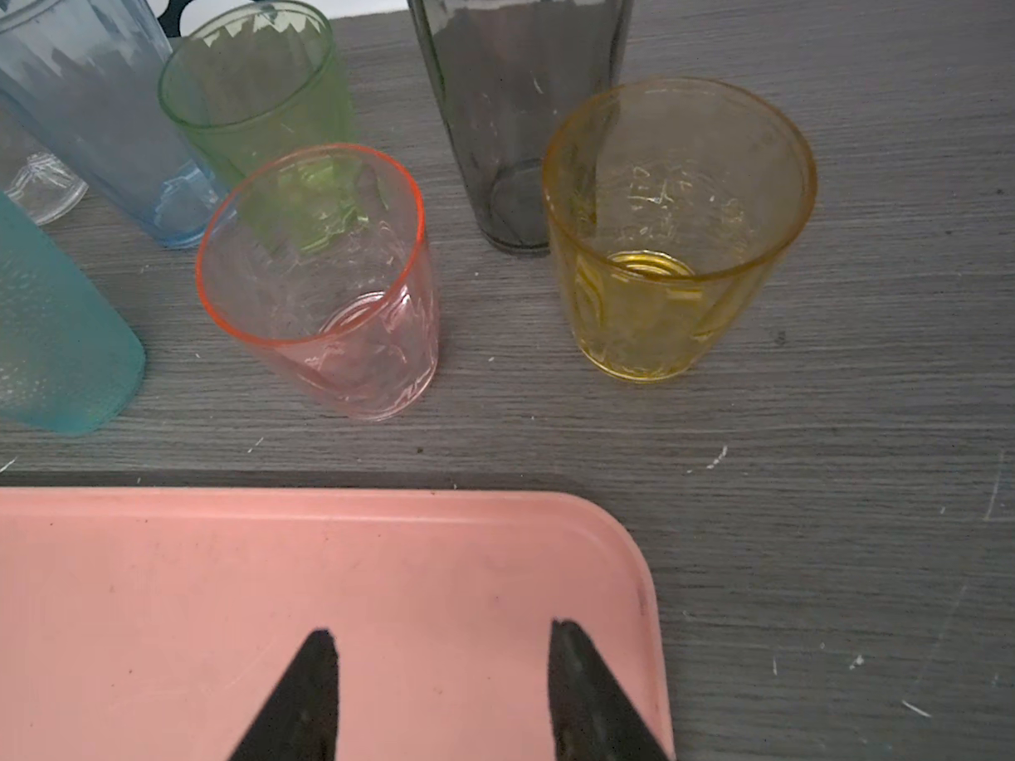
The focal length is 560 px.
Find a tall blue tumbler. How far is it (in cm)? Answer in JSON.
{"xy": [12, 27], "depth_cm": 21.2}
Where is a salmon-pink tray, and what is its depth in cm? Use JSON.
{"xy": [18, 653], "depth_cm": 23.3}
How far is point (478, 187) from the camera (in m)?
0.26
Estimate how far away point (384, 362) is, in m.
0.21
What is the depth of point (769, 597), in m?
0.20
